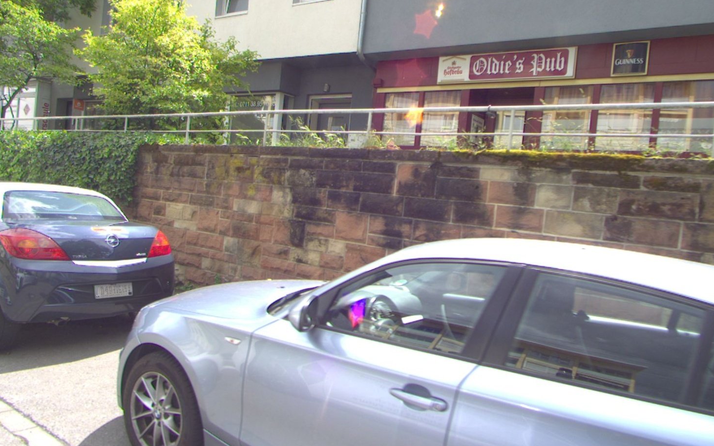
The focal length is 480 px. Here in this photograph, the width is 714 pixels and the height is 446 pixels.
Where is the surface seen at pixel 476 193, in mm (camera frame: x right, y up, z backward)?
(1074, 257, -4310)

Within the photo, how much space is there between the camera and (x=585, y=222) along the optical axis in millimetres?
3855

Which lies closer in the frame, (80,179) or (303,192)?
(303,192)

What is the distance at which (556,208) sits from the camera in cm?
398

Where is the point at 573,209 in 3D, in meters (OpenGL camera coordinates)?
(1.77, 0.11, -3.90)

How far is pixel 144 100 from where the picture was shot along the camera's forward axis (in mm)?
7569

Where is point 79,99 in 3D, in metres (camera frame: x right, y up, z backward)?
(-8.97, 3.84, -15.77)

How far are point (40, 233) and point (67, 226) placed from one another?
0.81ft

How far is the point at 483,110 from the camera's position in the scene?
14.7ft

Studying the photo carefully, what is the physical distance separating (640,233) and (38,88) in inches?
788

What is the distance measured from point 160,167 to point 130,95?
1.81 meters

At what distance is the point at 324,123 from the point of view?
11.9 meters

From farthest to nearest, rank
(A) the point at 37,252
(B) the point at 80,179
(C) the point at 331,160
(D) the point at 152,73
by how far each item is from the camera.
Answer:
(D) the point at 152,73 > (B) the point at 80,179 > (C) the point at 331,160 > (A) the point at 37,252

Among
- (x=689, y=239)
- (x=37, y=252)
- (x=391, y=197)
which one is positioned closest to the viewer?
(x=689, y=239)

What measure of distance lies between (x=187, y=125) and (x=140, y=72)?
1263mm

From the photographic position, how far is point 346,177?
16.7ft

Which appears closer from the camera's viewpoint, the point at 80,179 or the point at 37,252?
the point at 37,252

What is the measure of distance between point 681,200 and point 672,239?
284mm

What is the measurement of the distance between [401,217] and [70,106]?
56.9ft

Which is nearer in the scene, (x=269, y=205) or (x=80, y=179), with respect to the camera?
(x=269, y=205)

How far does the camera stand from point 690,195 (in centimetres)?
345

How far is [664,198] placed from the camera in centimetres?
351

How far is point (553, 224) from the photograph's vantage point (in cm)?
399
